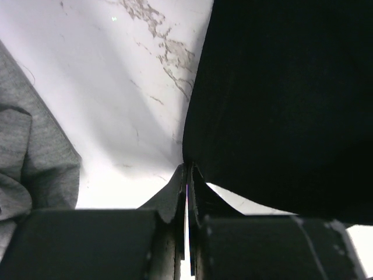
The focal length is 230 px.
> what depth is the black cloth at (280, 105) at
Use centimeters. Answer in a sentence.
From the viewpoint of this photo, the black cloth at (280, 105) is 13.0 centimeters away.
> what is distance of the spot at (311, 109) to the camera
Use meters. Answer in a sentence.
Looking through the camera, the spot at (311, 109) is about 0.132 meters away.
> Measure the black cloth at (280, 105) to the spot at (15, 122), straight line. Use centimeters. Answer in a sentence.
The segment joining the black cloth at (280, 105) and the spot at (15, 122) has a length of 13.9 centimeters.
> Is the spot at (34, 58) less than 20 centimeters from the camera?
yep
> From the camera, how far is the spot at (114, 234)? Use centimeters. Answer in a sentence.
The z-distance from the camera to the spot at (114, 234) is 3.2 centimeters.
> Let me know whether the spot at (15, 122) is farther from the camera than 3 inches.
yep
